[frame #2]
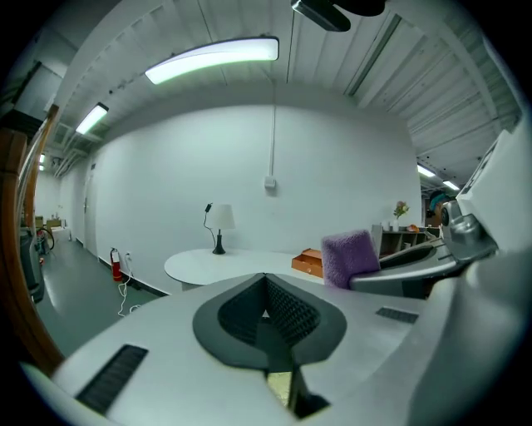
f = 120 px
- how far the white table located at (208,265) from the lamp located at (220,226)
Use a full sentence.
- The vector from the white table located at (208,265) to the lamp located at (220,226) has a length of 10.2 inches.
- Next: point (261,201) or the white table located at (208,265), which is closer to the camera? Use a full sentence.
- Weighing point (261,201) against the white table located at (208,265) for camera distance, the nearer is the white table located at (208,265).
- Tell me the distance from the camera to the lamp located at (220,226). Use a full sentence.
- The lamp located at (220,226) has a depth from the camera of 32.2 inches.
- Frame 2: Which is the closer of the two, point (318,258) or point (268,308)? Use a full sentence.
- When point (318,258) and point (268,308) are compared by distance to the camera, the closer is point (268,308).
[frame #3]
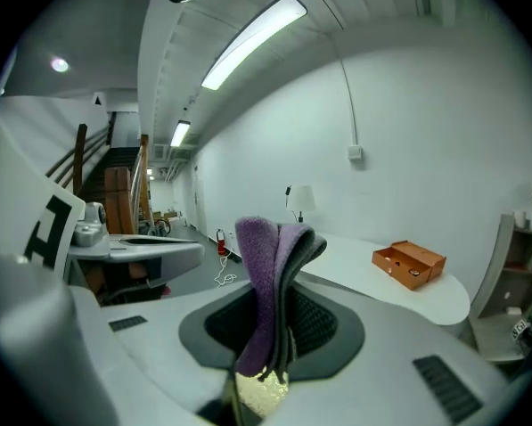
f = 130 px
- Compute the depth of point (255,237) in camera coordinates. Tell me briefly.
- The camera is separated from point (255,237) by 3.8 inches.
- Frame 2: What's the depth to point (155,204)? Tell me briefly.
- The camera sees point (155,204) at a depth of 43.2 inches.
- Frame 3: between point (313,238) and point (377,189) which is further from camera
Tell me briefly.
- For point (313,238) versus point (377,189), the deeper object is point (377,189).
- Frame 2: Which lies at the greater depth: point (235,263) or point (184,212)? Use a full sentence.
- Of point (235,263) and point (184,212), the one with the larger depth is point (184,212).
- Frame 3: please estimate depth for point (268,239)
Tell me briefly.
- Point (268,239) appears at a camera distance of 3.8 inches.
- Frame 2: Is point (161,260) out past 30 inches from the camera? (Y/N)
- Y
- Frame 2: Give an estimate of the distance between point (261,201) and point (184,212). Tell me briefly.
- Straight-line distance, point (261,201) to point (184,212): 29.2 inches.
